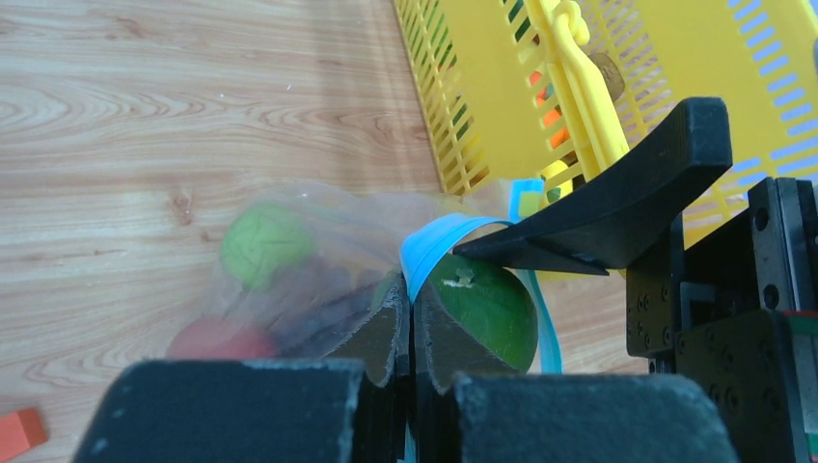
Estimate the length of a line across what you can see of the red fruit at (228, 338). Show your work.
True size: about 7.2 cm
Edges: (175, 338), (270, 338)
Apparent size = 270 - 175 = 95 px
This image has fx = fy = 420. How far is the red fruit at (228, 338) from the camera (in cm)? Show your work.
Distance = focal length * true size / apparent size = 420 * 7.2 / 95 = 31.8 cm
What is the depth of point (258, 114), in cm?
39.9
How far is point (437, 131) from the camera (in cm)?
43.8
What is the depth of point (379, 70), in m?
0.465
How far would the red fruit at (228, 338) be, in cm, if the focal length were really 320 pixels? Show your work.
Distance = focal length * true size / apparent size = 320 * 7.2 / 95 = 24.3 cm
